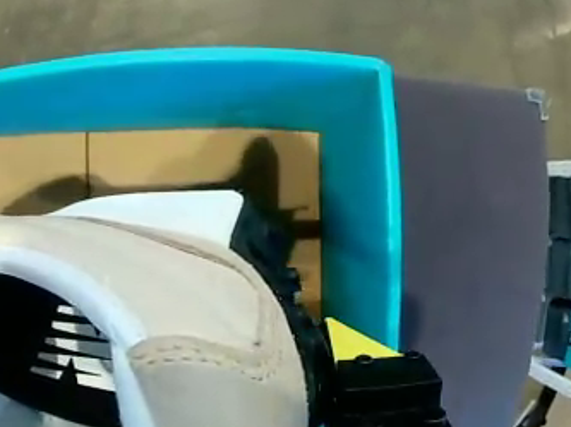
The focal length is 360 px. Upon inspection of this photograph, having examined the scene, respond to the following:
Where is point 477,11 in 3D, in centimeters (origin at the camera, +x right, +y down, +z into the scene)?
(83.0, -86.2, 121.9)

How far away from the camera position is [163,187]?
302 millimetres

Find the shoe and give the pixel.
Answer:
[134,331]

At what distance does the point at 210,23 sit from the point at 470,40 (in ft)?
3.38

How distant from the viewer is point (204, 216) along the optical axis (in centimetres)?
11.1

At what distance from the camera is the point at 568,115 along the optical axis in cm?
135.0

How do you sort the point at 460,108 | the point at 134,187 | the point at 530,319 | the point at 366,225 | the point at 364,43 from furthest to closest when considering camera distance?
the point at 364,43, the point at 530,319, the point at 460,108, the point at 134,187, the point at 366,225

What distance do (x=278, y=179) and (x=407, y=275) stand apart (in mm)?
167

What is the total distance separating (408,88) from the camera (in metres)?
0.34

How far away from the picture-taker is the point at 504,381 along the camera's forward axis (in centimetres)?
39.7

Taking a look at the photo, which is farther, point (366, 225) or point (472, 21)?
point (472, 21)

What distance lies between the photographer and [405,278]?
0.36 metres

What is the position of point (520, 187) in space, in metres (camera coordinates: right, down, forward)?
(0.291, -0.028, 0.380)

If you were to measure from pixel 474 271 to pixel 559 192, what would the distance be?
0.99 metres

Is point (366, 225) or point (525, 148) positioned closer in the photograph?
point (366, 225)

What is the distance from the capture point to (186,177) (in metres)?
0.30

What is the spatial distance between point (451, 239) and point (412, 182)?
0.265ft

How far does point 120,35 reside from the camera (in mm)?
991
